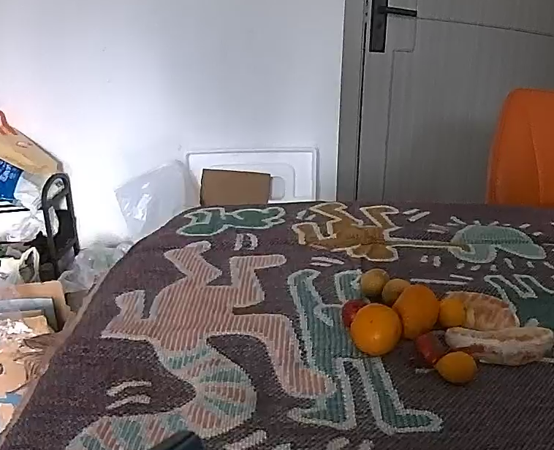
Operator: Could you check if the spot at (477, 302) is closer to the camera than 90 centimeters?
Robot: yes
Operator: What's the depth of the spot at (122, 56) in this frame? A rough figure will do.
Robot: The spot at (122, 56) has a depth from the camera of 186 centimeters.
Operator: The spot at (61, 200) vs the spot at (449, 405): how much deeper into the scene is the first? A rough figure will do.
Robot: The front-to-back separation from the spot at (449, 405) back to the spot at (61, 200) is 160 centimeters.
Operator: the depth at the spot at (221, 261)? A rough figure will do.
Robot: The estimated depth of the spot at (221, 261) from the camera is 57 centimeters.
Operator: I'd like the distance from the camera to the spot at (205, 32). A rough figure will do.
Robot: The depth of the spot at (205, 32) is 182 centimeters.
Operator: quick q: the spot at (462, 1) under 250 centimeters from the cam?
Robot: yes
